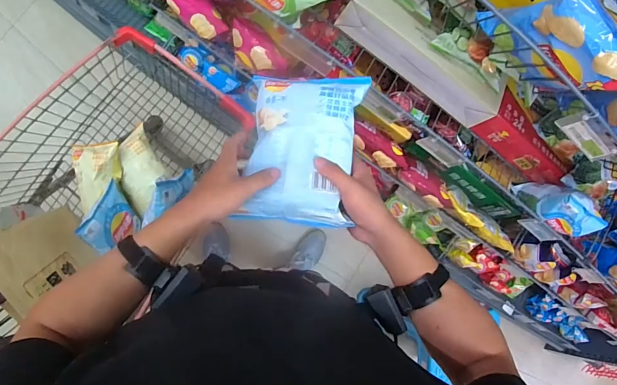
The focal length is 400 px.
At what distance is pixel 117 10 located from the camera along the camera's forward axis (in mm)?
1124

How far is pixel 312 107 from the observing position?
49.8 centimetres

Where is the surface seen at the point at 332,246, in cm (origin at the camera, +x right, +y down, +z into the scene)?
(9.0, 20.2, 145.2)

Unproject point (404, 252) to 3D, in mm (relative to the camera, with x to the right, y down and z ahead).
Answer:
(115, 76, 469)

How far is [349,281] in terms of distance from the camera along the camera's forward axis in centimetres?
147.6

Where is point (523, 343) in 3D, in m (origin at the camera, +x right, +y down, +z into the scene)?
(0.937, 0.719, 1.479)

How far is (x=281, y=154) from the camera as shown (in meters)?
0.49

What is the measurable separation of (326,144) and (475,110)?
1.301 feet

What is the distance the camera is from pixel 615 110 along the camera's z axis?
1.198 feet

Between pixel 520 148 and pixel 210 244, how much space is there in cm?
99.4

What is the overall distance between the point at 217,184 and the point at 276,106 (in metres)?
0.14

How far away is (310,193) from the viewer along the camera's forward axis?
0.48 m

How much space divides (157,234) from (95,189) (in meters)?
0.52

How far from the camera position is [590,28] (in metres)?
0.30

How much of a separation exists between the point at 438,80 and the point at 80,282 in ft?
2.22

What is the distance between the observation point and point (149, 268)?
0.41 metres

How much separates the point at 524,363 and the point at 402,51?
1.62 metres

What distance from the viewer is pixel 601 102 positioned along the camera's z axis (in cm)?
39.8
